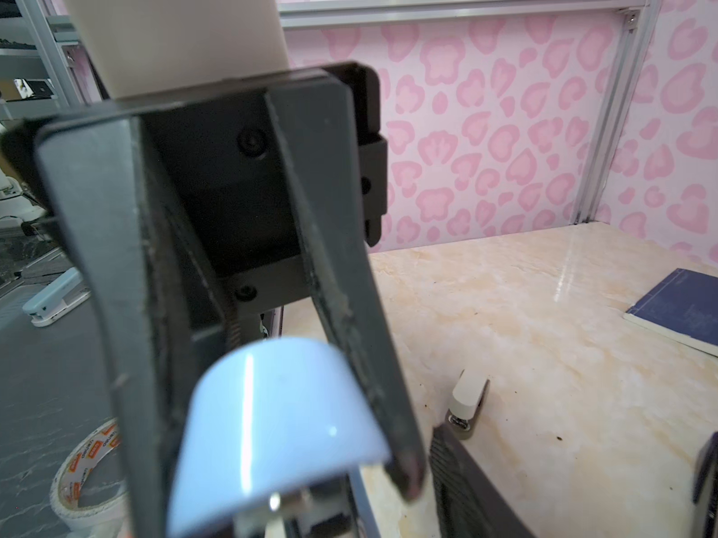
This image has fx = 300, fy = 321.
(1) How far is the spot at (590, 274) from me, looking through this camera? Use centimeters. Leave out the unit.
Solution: 51.5
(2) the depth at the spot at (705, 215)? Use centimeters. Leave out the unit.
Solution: 54.4
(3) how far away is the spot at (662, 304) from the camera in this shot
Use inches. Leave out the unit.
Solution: 16.6
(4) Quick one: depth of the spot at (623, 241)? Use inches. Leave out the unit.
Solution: 24.0
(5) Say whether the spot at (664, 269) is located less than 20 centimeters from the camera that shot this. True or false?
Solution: False
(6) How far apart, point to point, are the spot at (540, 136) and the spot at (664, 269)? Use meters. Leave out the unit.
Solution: 0.338
